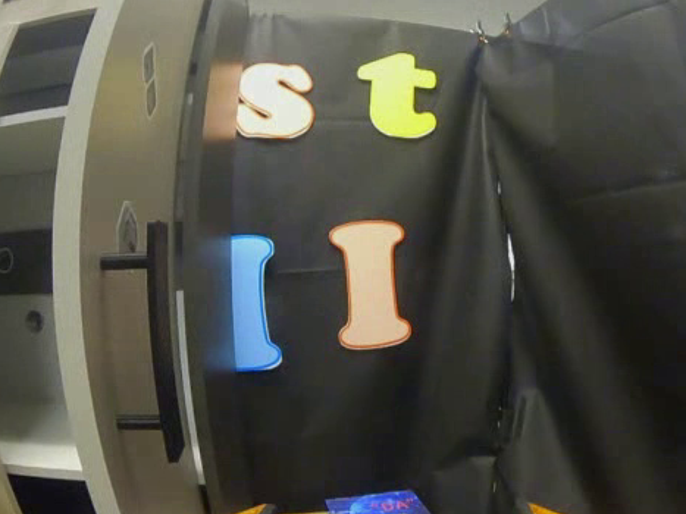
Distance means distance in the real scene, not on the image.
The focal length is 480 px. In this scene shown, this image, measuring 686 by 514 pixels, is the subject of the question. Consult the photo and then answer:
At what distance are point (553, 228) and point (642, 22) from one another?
49.7cm

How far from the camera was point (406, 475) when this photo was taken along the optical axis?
1051mm

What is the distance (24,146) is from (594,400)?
1.050 meters

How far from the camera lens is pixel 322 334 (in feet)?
3.485

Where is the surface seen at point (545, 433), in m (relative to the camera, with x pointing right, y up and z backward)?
(0.455, -0.448, -0.925)

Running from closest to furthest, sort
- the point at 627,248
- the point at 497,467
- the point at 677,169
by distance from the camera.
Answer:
the point at 677,169 < the point at 627,248 < the point at 497,467

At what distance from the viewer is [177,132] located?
0.440 m

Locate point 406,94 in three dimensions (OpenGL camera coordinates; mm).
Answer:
(150, 476, -1140)

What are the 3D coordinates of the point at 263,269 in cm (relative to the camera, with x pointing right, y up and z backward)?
(-17.9, -2.9, -105.6)

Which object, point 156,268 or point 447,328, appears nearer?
point 156,268

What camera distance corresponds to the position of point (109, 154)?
233mm

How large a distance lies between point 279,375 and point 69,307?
890mm

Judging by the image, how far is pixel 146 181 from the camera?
325 mm

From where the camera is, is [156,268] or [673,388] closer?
[156,268]

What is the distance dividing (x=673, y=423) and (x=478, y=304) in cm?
56.2

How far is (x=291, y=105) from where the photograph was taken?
43.48 inches

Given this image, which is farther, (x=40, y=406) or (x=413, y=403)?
(x=413, y=403)

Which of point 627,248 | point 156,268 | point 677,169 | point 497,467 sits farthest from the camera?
point 497,467

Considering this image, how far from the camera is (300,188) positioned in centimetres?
109.0

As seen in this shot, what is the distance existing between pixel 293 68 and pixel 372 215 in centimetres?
48.0

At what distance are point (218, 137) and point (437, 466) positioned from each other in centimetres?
97.7

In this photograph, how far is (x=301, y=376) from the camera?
1045 millimetres

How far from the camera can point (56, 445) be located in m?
0.486
